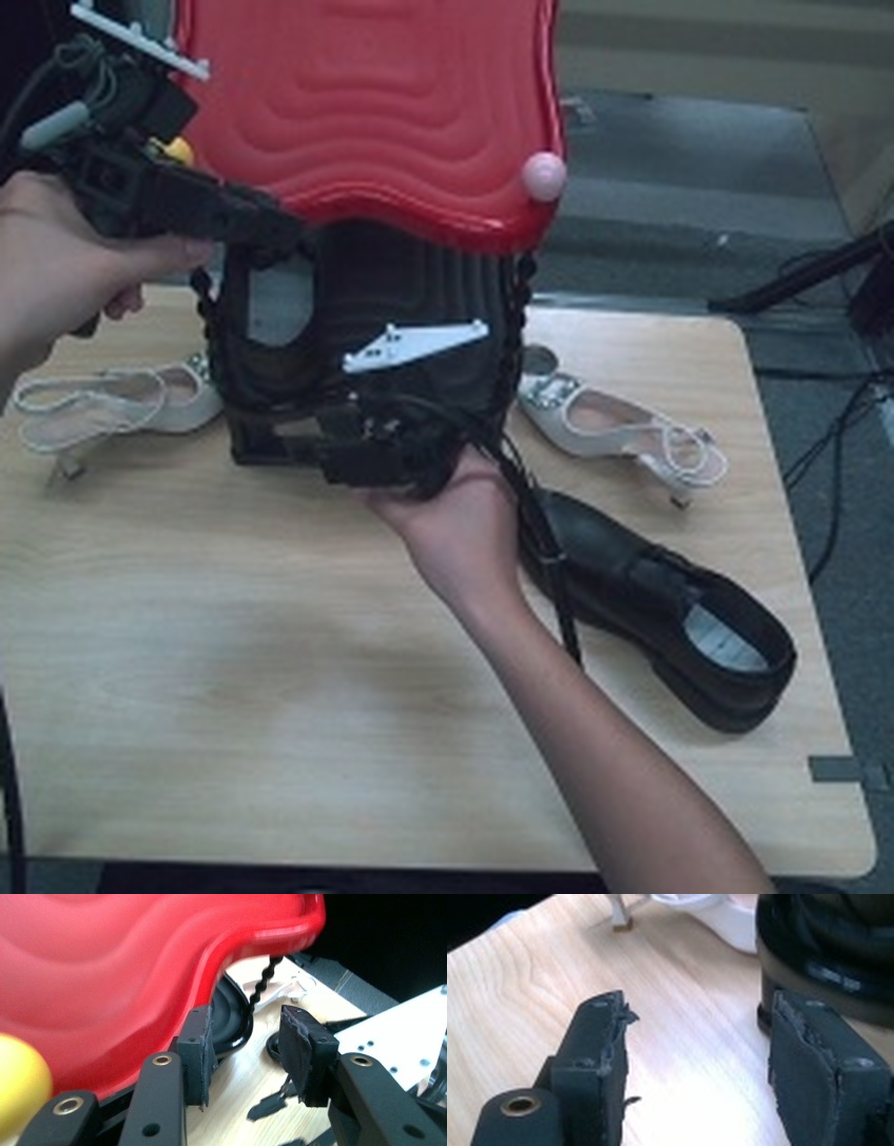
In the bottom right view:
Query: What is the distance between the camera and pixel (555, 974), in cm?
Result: It's roughly 38.2 centimeters from the lens.
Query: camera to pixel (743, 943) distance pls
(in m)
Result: Depth: 0.342 meters.
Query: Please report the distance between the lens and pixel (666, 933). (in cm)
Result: 38.8 centimeters.
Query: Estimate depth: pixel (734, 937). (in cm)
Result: Approximately 34.3 centimeters.
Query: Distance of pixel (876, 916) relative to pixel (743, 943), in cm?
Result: Looks like 18.0 centimeters.
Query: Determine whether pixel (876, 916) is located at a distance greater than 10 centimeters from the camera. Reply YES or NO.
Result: YES
